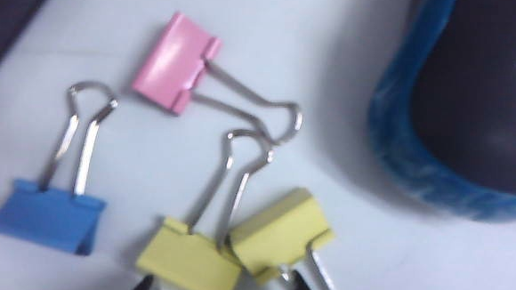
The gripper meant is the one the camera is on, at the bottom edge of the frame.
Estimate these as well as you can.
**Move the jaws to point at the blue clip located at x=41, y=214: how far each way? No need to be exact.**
left 52 mm, up 4 mm

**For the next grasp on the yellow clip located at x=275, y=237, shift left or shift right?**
right

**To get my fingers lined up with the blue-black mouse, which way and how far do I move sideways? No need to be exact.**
right 52 mm

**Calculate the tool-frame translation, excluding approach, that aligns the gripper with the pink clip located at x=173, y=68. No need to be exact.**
left 17 mm, up 37 mm

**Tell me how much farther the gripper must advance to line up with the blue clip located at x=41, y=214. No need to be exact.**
about 20 mm

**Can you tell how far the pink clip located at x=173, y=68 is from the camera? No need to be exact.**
about 116 mm

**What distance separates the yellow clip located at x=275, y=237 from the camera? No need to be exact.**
about 110 mm

